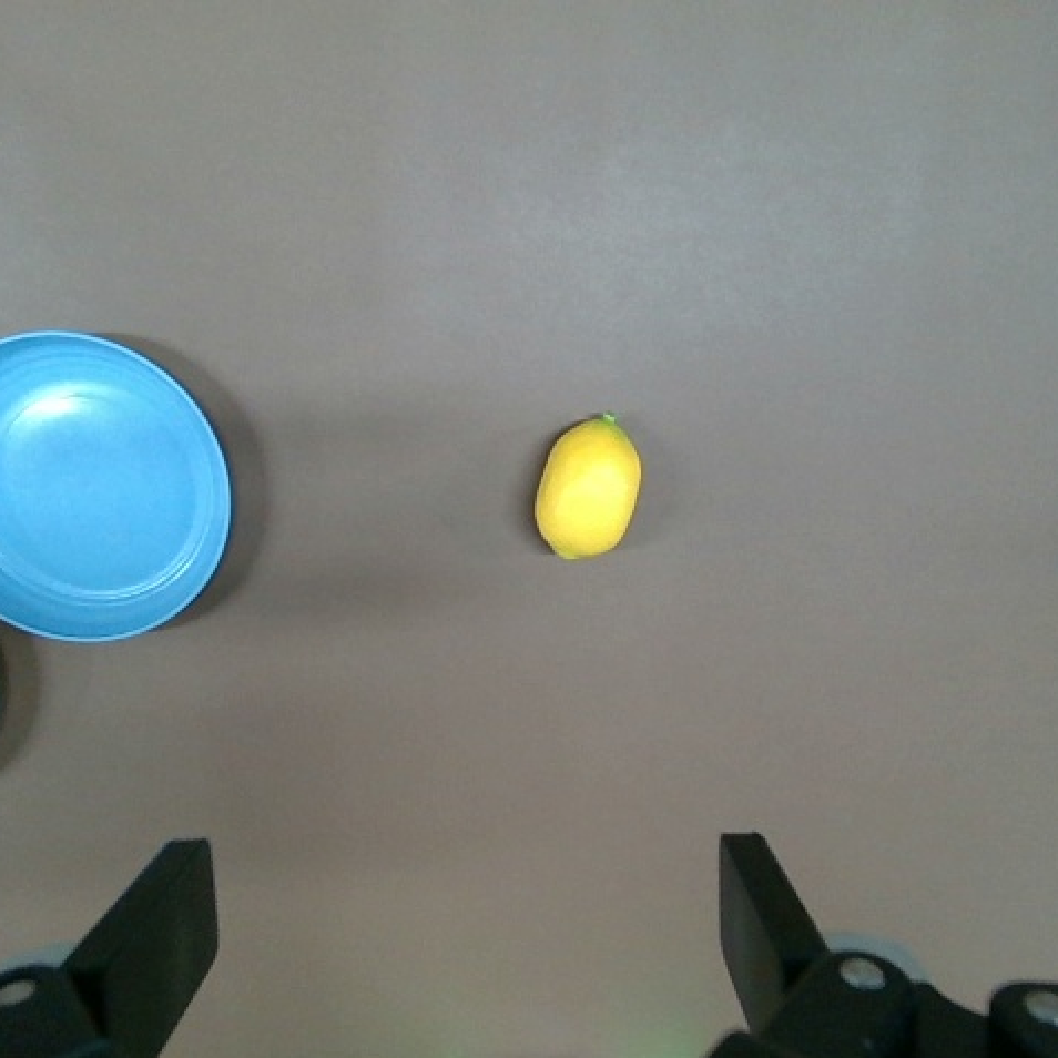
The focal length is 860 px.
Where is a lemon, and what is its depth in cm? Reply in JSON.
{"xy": [586, 484], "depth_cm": 50.1}
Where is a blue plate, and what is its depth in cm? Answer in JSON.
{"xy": [72, 484], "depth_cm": 55.2}
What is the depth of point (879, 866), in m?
0.64
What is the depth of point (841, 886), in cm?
64.3
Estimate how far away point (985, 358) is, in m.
0.55
